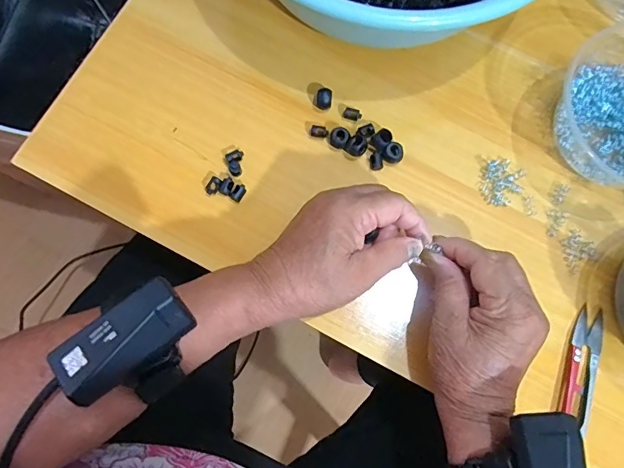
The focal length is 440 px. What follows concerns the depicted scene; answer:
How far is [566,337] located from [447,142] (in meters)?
0.18

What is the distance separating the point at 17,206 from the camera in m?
0.85

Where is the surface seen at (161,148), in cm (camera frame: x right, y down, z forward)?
(-12.7, -7.2, 37.6)

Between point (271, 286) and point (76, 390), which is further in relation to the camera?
point (271, 286)

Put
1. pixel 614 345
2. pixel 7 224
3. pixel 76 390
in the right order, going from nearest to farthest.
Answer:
pixel 76 390
pixel 614 345
pixel 7 224

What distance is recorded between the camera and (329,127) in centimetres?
37.8

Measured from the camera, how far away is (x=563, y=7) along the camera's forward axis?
0.41 meters

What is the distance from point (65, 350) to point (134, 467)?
0.11 metres

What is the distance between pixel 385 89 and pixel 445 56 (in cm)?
6.4

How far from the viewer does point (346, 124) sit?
1.250 ft

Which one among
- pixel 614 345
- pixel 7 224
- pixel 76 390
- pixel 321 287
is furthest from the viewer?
pixel 7 224

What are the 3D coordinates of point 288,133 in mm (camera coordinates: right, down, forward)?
(-20, -86, 379)

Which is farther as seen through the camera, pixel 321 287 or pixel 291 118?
pixel 291 118

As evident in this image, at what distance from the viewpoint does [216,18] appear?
0.40m

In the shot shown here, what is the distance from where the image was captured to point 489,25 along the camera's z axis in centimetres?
40.8

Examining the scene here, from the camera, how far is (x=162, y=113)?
14.94 inches

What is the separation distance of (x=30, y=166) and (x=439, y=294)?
340 millimetres

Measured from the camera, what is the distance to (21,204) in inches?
33.44

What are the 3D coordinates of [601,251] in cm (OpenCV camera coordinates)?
(23.7, 1.4, 36.5)

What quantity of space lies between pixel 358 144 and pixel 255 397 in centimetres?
57.9

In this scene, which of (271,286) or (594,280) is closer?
(271,286)

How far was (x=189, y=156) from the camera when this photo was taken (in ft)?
1.22

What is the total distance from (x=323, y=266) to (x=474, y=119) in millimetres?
206
